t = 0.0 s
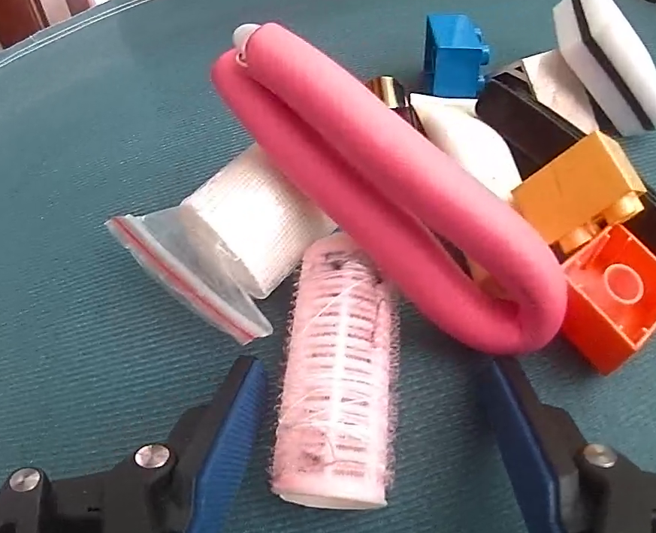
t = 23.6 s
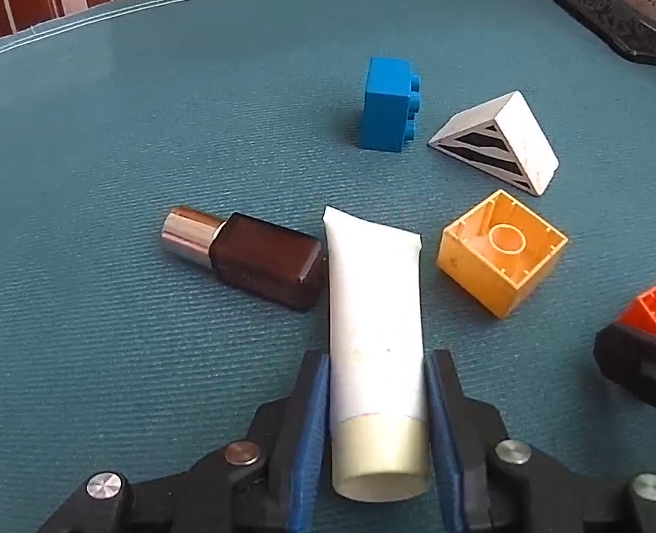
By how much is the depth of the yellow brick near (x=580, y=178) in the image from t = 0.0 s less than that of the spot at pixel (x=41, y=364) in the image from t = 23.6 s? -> 3.5 cm
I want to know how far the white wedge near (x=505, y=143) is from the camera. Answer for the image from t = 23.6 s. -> 17.6 cm
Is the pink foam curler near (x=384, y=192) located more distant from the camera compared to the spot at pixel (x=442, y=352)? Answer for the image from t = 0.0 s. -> No
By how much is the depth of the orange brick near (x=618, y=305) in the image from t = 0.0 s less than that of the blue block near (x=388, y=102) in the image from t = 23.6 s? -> 7.5 cm
